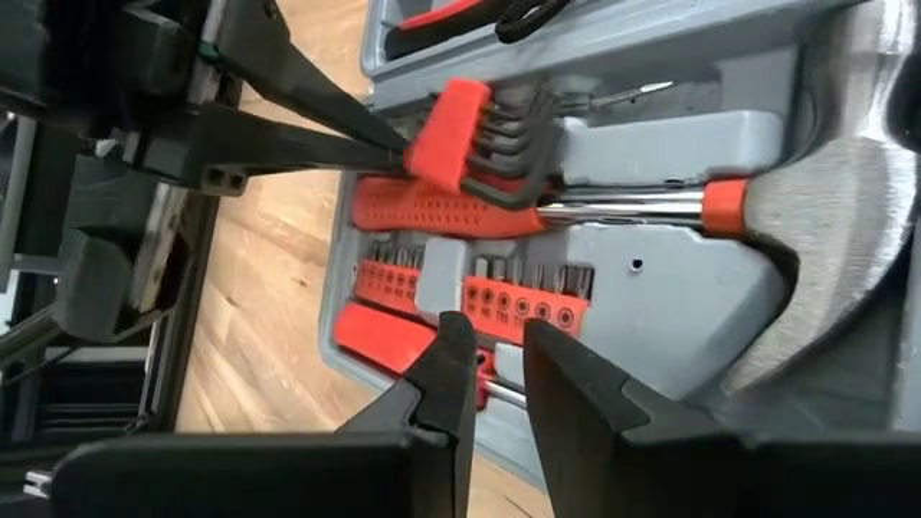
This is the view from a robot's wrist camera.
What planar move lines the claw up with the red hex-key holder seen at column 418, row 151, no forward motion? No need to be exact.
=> Translate 3 centimetres to the left and 3 centimetres up.
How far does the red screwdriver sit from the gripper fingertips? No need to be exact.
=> About 8 centimetres from the red screwdriver.
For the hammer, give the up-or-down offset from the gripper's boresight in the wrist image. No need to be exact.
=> Approximately 3 centimetres up.
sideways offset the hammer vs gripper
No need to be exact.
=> About 6 centimetres to the right.
